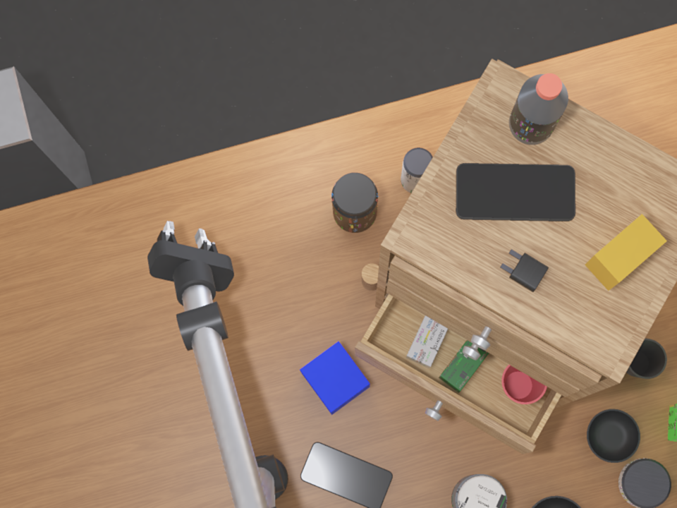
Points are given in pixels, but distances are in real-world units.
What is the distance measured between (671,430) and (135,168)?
1.579 meters

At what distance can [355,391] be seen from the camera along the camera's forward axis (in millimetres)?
2199

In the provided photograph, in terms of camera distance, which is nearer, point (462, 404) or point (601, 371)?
point (601, 371)

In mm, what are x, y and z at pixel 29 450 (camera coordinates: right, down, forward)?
(-543, 345, 2268)

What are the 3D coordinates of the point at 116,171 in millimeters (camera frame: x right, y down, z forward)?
(-559, -208, 3251)

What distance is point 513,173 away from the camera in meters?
1.718

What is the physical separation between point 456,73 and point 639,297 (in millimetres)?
1671

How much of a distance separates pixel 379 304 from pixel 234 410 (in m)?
0.441

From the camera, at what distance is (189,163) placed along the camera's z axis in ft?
7.726

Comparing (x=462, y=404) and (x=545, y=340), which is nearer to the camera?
(x=545, y=340)

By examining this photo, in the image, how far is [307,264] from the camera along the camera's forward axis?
2.319 metres

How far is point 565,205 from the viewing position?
1709 millimetres

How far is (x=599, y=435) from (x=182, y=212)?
0.840 metres

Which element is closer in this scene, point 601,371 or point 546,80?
point 546,80

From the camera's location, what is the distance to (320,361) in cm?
220.9

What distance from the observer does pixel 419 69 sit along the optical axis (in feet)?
10.779

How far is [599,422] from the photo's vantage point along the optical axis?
225.3 cm

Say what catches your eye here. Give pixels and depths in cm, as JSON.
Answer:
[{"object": "bottle", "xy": [538, 109], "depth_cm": 160.4}, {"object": "bowl", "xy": [613, 435], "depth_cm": 225.3}]
